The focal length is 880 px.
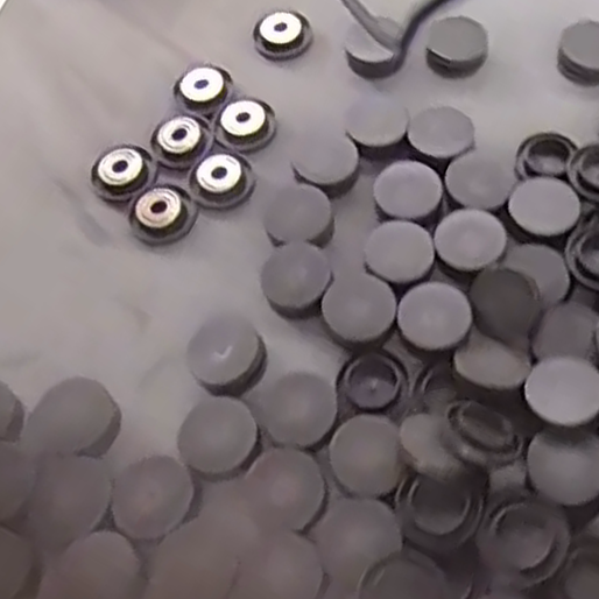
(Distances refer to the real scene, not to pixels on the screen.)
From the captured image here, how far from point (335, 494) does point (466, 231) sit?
13.3cm

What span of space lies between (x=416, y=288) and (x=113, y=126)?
19.3 centimetres

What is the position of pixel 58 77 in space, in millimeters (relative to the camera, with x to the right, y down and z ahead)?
(-132, -123, 498)

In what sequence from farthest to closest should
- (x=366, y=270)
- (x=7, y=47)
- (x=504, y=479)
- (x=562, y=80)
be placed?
(x=7, y=47), (x=562, y=80), (x=366, y=270), (x=504, y=479)

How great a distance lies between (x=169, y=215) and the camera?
44.4 cm

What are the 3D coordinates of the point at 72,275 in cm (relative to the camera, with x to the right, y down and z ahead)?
(-10.9, -1.2, 44.5)

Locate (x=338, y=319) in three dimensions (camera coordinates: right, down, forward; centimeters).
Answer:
(1.8, 0.9, 39.5)

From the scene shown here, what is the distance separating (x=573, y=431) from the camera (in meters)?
0.35

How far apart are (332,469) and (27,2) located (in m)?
0.34

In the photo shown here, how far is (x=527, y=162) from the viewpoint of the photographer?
42.7 centimetres

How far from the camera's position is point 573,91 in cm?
44.8

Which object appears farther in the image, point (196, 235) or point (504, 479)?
point (196, 235)

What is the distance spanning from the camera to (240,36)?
49.8 centimetres

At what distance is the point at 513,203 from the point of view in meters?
0.41

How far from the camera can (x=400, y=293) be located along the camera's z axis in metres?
0.40

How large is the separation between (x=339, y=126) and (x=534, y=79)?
108 mm

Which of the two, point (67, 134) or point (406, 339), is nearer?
point (406, 339)

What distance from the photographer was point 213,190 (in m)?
0.45

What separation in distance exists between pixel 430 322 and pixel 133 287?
0.14 m

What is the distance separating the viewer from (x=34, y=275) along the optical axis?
1.460 feet

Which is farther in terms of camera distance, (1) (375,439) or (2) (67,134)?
(2) (67,134)

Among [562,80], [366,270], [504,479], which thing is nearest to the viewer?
[504,479]

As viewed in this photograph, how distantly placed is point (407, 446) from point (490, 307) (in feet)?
0.26
